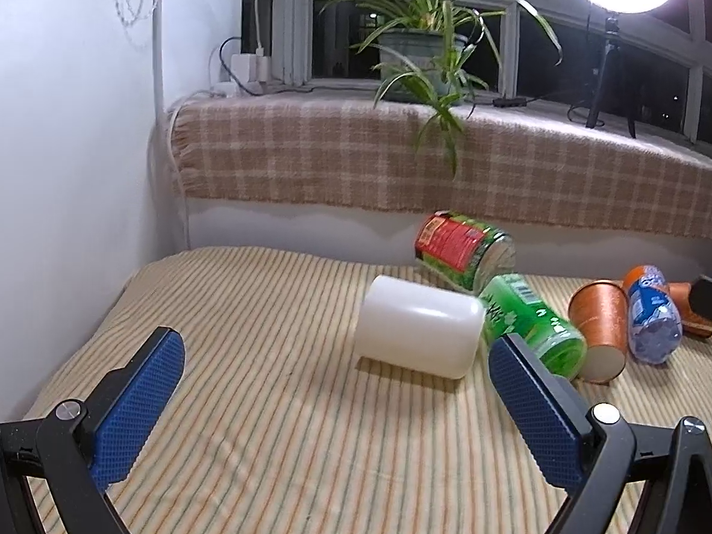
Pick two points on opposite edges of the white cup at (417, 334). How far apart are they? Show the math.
Physical size ≈ 7.0 cm
Opposite edges: (409, 370), (428, 286)
Apparent size = √((428 − 409)² + (370 − 286)²) = 86 px
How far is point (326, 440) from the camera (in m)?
0.23
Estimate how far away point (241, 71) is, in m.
0.63
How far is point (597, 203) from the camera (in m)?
0.43
